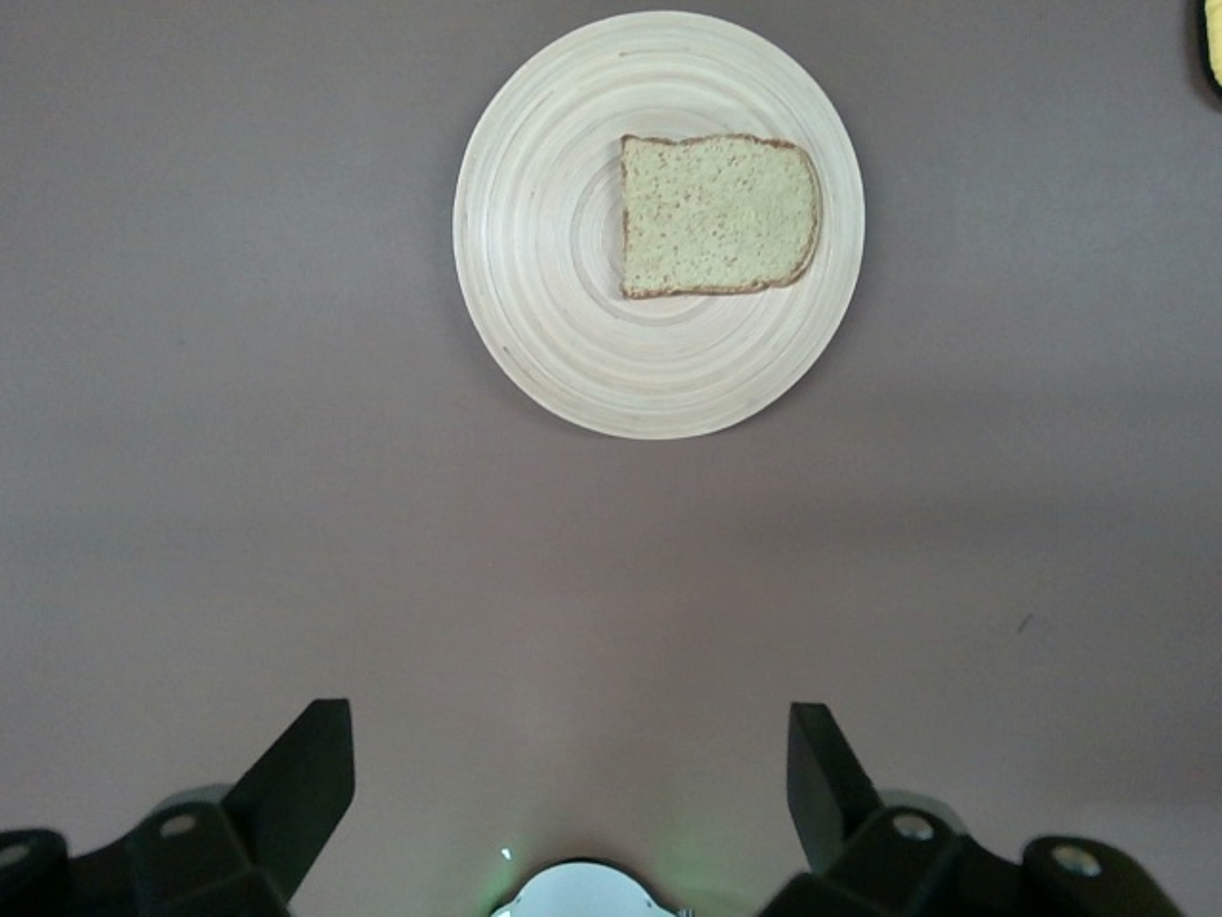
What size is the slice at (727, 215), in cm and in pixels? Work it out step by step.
Actual size ≈ 14.2 cm
Edges: (623, 217), (818, 214)
Size in the image = √((818 - 623)² + (217 - 214)²) = 195 px
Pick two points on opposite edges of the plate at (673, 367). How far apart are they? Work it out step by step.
Actual size ≈ 30.2 cm
Edges: (453, 225), (863, 225)
Size in the image = 863 - 453 = 410 px
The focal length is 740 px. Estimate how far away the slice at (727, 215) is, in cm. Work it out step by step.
Depth = focal length × actual size / size in the image = 740 × 14.2 / 195 = 53.9 cm
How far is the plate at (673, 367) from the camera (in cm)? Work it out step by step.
Depth = focal length × actual size / size in the image = 740 × 30.2 / 410 = 54.5 cm
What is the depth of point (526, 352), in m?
0.58
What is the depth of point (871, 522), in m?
0.62
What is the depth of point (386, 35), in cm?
56.2
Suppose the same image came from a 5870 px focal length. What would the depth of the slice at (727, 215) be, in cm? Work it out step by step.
Depth = focal length × actual size / size in the image = 5870 × 14.2 / 195 = 427.5 cm
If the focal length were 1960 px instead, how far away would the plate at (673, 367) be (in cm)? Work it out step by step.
Depth = focal length × actual size / size in the image = 1960 × 30.2 / 410 = 144.4 cm
